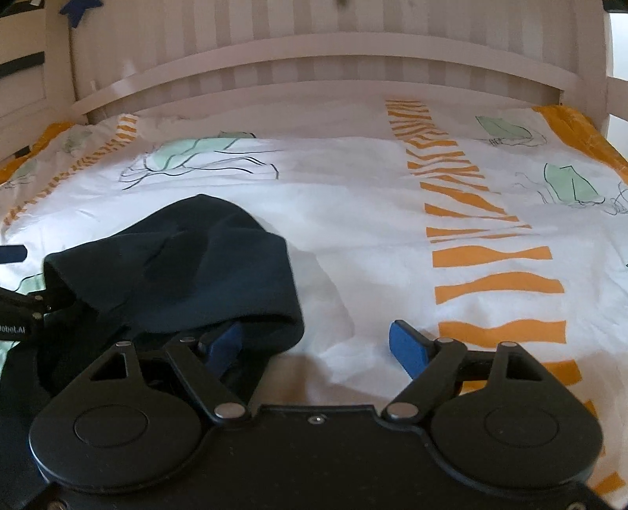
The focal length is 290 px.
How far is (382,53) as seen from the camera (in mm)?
581

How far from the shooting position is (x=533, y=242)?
6.98 inches

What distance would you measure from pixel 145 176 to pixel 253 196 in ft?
0.88

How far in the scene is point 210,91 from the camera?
72.8cm

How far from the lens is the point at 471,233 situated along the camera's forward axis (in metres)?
0.21

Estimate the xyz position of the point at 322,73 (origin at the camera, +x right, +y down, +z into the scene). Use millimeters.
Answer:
(12, -488, 663)

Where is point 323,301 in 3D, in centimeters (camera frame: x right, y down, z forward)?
(0.3, 2.5, 17.5)

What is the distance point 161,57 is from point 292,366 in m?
1.00

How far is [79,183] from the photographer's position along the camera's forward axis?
17.62 inches

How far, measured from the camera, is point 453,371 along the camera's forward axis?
7.1 centimetres

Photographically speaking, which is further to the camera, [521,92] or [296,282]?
[521,92]

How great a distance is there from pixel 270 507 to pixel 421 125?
1.833 ft

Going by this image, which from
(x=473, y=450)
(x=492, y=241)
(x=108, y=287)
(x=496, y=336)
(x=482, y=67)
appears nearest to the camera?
(x=473, y=450)

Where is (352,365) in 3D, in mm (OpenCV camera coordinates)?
(17, 52, 136)

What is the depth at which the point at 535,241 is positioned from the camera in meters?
0.18

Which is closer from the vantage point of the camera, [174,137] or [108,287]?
[108,287]

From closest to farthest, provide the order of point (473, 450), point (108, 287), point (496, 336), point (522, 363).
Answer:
point (473, 450)
point (522, 363)
point (496, 336)
point (108, 287)

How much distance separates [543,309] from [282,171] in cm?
28.8

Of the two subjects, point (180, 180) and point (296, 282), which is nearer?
point (296, 282)

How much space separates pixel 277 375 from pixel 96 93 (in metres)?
1.18

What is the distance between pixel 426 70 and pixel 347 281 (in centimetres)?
70.2

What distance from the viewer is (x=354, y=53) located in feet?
1.95

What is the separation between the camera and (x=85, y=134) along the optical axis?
672 millimetres
